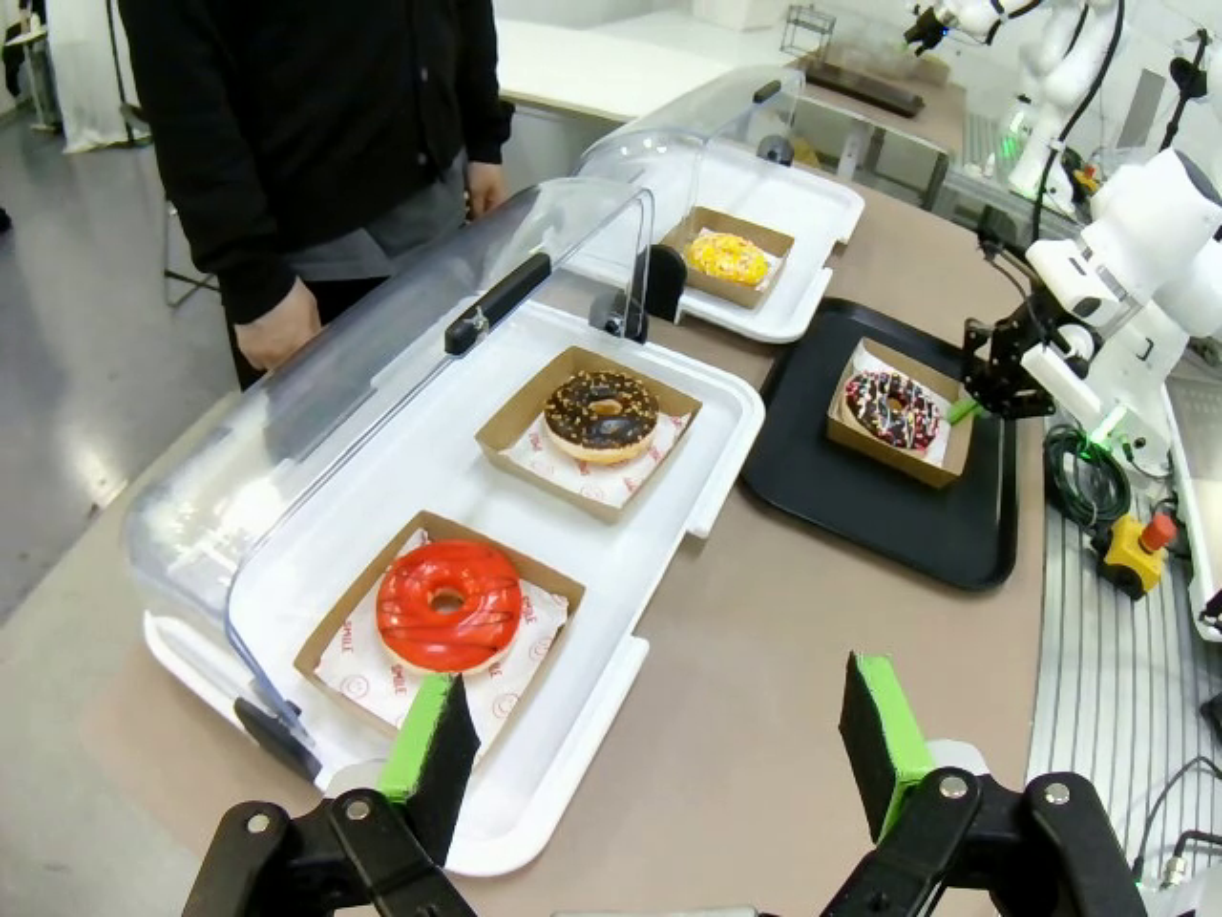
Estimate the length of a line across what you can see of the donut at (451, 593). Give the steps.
Physical span ≈ 9.2 cm
Opposite edges: (377, 607), (522, 607)
Span in the image = 522 - 377 = 145 px
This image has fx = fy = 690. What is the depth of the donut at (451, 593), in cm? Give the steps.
Depth = focal length * physical span / span in the image = 690 * 9.2 / 145 = 43.8 cm
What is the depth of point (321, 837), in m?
0.088
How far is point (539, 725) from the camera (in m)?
0.402
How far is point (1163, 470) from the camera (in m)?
0.807
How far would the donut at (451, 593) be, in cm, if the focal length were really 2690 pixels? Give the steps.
Depth = focal length * physical span / span in the image = 2690 * 9.2 / 145 = 170.7 cm
